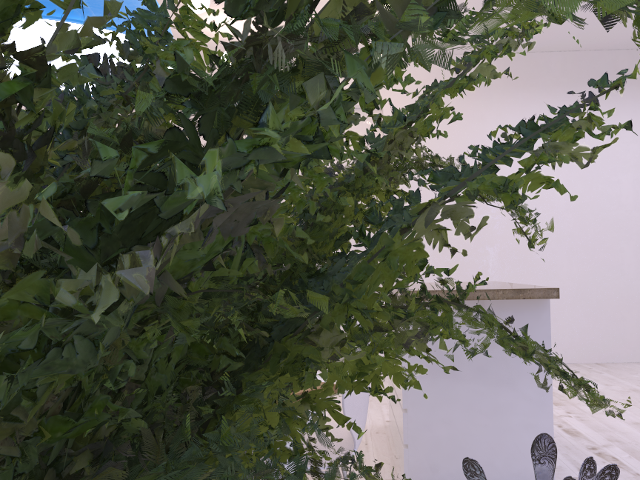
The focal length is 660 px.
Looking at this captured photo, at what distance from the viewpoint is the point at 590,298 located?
240 inches

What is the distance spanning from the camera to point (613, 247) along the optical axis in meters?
6.10

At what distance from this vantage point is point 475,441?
2850 millimetres

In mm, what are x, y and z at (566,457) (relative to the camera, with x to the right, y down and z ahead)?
(1198, 1057, 3167)

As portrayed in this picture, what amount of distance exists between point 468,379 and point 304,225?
2730 mm

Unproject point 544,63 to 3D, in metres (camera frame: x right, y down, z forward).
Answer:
(2.12, -1.66, 6.19)

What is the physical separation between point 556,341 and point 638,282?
3.07 feet

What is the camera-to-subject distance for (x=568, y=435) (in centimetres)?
356

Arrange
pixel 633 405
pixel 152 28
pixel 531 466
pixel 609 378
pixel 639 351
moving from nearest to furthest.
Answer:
pixel 152 28 → pixel 531 466 → pixel 633 405 → pixel 609 378 → pixel 639 351

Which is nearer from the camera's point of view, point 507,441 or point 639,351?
point 507,441

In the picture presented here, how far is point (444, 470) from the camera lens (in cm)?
285

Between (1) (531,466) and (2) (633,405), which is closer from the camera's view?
(1) (531,466)

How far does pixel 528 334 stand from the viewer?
9.37 ft

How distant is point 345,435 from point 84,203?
1.88m

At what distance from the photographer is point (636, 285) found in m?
6.08

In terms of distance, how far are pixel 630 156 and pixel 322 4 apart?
326cm

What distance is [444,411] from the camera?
2.86m

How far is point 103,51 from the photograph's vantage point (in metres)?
1.71

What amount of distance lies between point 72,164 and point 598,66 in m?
6.73

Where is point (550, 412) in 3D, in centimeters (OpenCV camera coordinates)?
(100, 75, 284)

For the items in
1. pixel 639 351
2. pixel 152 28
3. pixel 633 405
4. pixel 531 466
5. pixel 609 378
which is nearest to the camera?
pixel 152 28

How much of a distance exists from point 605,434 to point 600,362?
270 centimetres

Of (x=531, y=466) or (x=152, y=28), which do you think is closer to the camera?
(x=152, y=28)
